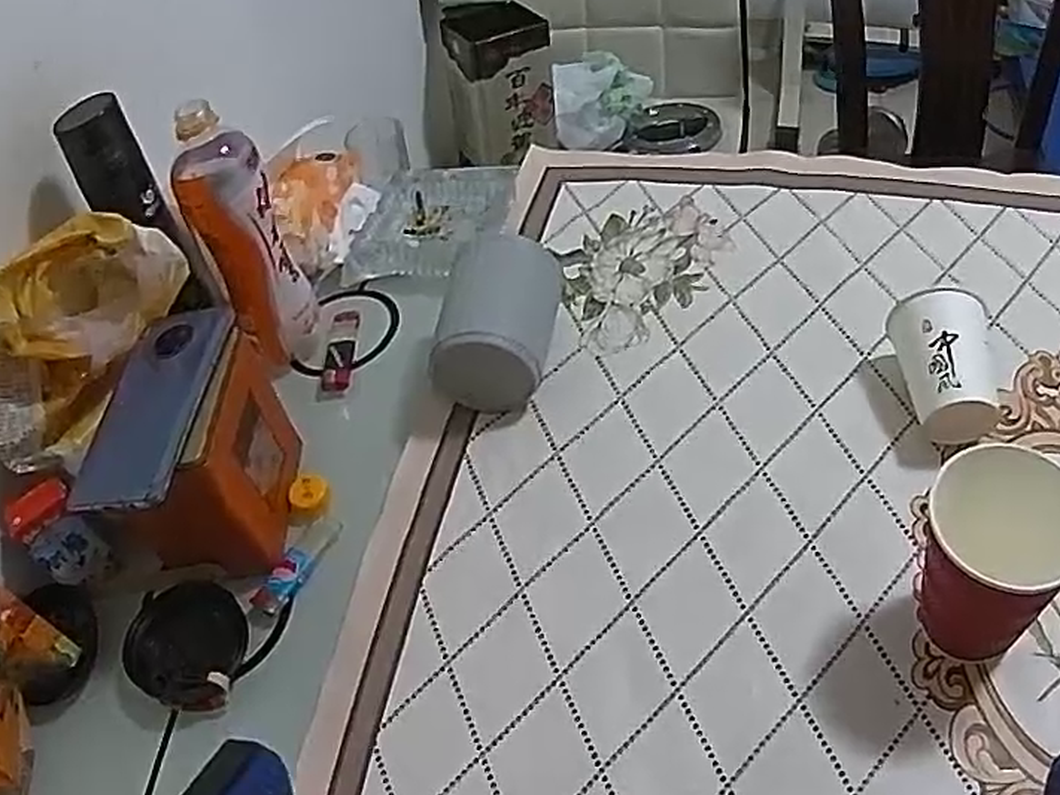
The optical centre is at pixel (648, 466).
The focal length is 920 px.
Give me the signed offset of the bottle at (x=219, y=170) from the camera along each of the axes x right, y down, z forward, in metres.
(-0.301, -0.211, 0.550)
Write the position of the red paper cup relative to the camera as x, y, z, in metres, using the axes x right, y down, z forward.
(0.176, 0.017, 0.443)
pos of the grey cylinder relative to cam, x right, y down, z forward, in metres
(-0.106, -0.116, 0.598)
